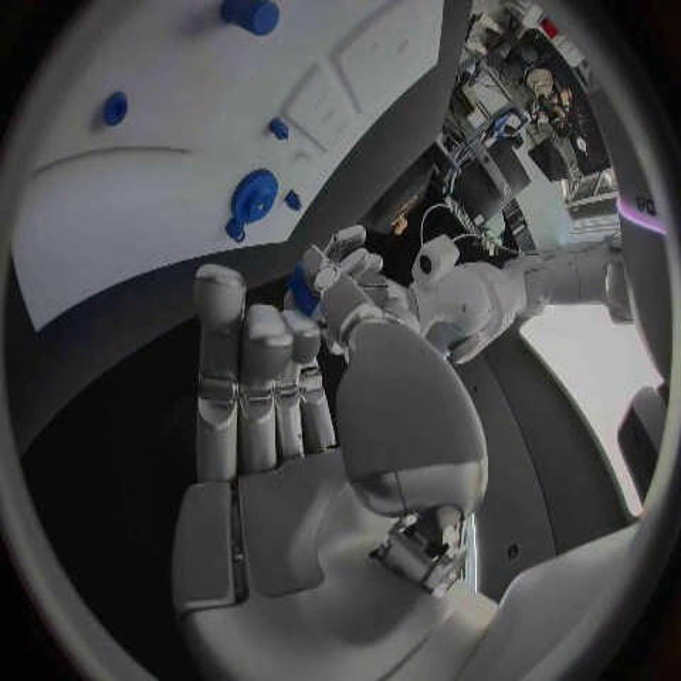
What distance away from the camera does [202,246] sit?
182 mm

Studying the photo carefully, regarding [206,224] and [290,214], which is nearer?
[206,224]

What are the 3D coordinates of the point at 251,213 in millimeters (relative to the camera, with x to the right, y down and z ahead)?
(-95, -116, 187)

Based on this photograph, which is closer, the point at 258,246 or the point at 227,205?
the point at 227,205

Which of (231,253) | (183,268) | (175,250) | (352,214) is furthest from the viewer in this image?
(352,214)

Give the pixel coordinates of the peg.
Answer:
(302, 294)

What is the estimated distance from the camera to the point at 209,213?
15.8 cm

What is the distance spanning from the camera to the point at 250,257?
304 millimetres

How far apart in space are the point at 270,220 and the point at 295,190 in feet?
0.175

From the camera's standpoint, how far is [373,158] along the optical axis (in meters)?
0.342

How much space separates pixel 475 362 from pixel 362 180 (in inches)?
96.52

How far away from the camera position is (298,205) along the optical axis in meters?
0.247

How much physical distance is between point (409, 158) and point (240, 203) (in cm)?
56.4

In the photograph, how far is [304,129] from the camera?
0.155 meters

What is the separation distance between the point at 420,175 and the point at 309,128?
138.2 centimetres

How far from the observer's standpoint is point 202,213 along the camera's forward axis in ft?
0.490

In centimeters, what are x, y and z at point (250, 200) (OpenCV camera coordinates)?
(-9.4, -12.4, 17.8)

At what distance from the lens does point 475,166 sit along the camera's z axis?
837mm
